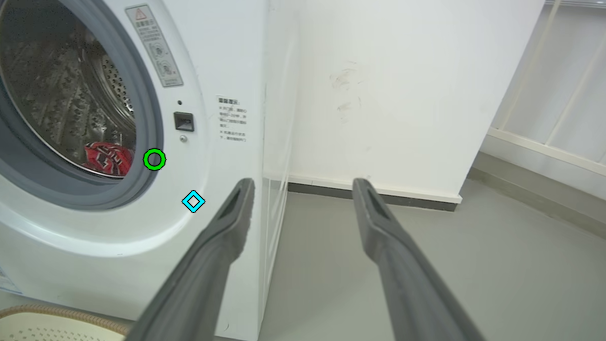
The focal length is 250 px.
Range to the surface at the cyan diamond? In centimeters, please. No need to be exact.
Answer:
about 35 centimeters
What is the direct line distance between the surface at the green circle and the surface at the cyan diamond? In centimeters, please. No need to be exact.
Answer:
about 8 centimeters
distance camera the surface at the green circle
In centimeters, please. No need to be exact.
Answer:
about 33 centimeters
